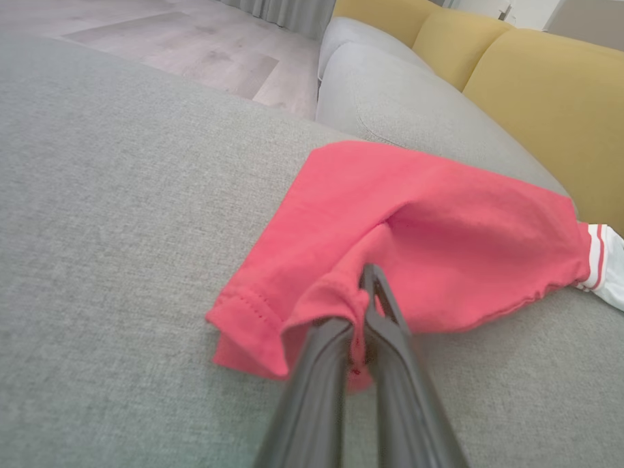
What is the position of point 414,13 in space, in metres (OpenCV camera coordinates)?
(0.717, -1.557, 2.305)

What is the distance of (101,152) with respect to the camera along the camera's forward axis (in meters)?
0.215

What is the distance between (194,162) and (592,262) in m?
0.323

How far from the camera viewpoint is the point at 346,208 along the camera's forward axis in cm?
17.4

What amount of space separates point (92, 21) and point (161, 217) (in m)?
1.909

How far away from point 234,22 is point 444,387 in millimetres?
3019

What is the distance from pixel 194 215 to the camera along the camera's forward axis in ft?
0.639

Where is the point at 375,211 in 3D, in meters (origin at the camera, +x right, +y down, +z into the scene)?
(0.031, -0.011, 0.161)

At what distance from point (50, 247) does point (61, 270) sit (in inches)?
0.55

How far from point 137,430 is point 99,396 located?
0.70 inches

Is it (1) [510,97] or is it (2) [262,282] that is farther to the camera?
(1) [510,97]

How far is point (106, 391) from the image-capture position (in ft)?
0.397

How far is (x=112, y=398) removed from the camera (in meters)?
0.120

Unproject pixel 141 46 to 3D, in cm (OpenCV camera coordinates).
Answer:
(-72.0, -79.7, 152.3)

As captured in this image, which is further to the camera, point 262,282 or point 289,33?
point 289,33

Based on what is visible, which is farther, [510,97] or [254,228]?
[510,97]

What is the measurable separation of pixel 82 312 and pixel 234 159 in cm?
14.5

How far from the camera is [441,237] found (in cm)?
17.6

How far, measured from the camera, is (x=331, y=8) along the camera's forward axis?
3075 mm

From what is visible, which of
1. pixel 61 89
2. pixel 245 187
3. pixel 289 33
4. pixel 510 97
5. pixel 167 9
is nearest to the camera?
pixel 245 187

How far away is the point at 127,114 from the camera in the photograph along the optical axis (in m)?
0.262

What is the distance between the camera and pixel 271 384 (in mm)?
132

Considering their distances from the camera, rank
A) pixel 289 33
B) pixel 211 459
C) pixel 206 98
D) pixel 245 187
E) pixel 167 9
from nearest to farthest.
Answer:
1. pixel 211 459
2. pixel 245 187
3. pixel 206 98
4. pixel 167 9
5. pixel 289 33
